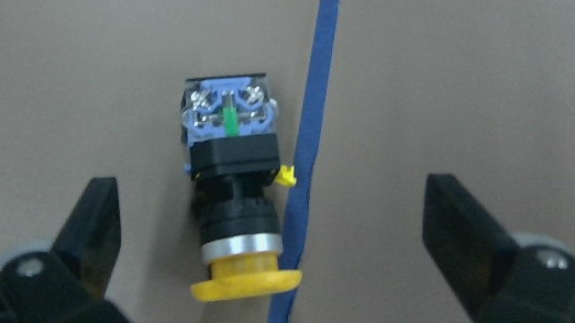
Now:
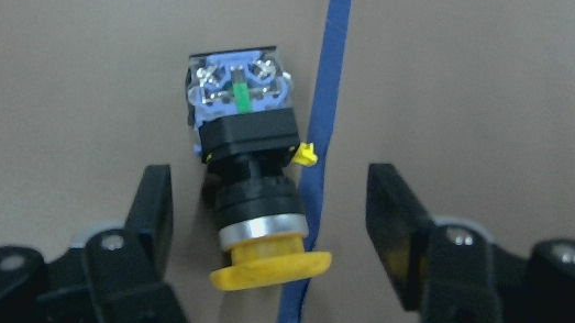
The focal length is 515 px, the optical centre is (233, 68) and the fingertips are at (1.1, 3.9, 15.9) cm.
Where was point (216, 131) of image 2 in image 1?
[204, 152]
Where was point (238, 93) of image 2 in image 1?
[227, 117]
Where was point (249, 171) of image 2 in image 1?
[232, 192]
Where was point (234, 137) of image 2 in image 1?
[221, 159]
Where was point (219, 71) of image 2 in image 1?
[211, 96]
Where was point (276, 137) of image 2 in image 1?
[259, 161]
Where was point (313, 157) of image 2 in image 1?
[293, 179]
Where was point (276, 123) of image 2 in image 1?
[259, 148]
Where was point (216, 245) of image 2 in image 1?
[198, 259]
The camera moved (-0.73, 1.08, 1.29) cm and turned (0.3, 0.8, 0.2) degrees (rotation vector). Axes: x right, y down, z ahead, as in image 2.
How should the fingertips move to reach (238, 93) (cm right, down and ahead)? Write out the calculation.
In image 1: (227, 117)
Lens distortion: small
Without the rotation = (227, 117) rotated by (-0.3, -0.8, -0.2) degrees = (220, 120)
Parallax in y = 120 - 93 = 27 px
Pixels from centre = 120 - 68 = 52 px
Depth = (focal length × move down - pixels from centre × move ahead) / parallax = (515 × 1.08 - 52 × 1.29) / 27 = (556.2 - 67.08) / 27 = 489.12 / 27 = 18.1 cm
Right of the camera = (x - centre x) × depth / focal length = (238 - 233) × 18.1 / 515 = 0.2 cm
Down from the camera = (y - centre y) × depth / focal length = (93 - 68) × 18.1 / 515 = 0.9 cm
Offset = (right, down, depth) - fingertips = (0.2, 0.9, 18.1) - (1.1, 3.9, 15.9) = (-0.9, -3.0, 2.2) cm
Would closing now pinch that exact spot? no
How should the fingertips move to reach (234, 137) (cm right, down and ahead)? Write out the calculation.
In image 1: (221, 159)
Lens distortion: small
Without the rotation = (221, 159) rotated by (-0.3, -0.8, -0.2) degrees = (214, 162)
Parallax in y = 162 - 137 = 25 px
Pixels from centre = 162 - 68 = 94 px
Depth = (focal length × move down - pixels from centre × move ahead) / parallax = (515 × 1.08 - 94 × 1.29) / 25 = (556.2 - 121.26) / 25 = 434.94 / 25 = 17.4 cm
Right of the camera = (x - centre x) × depth / focal length = (234 - 233) × 17.4 / 515 = 0.0 cm
Down from the camera = (y - centre y) × depth / focal length = (137 - 68) × 17.4 / 515 = 2.3 cm
Offset = (right, down, depth) - fingertips = (0.0, 2.3, 17.4) - (1.1, 3.9, 15.9) = (-1.1, -1.6, 1.5) cm
Would closing now pinch that exact spot? no
